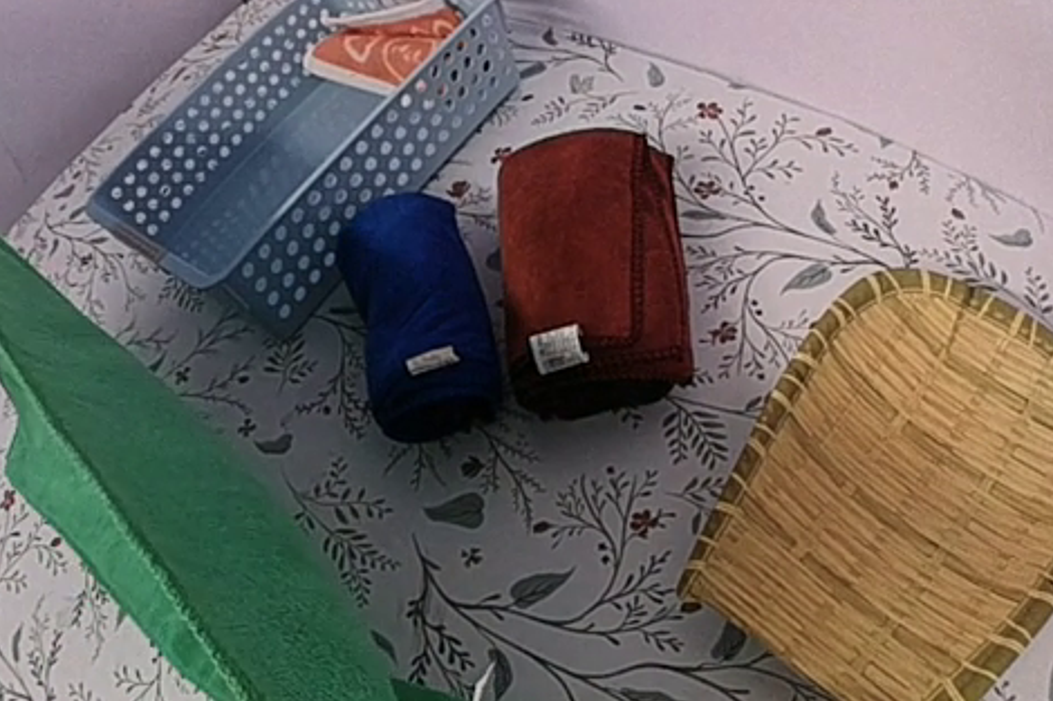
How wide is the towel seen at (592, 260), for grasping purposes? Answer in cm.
around 9.3 cm
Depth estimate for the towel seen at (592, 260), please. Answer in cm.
around 36.5 cm
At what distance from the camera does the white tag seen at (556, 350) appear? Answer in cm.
around 34.6 cm
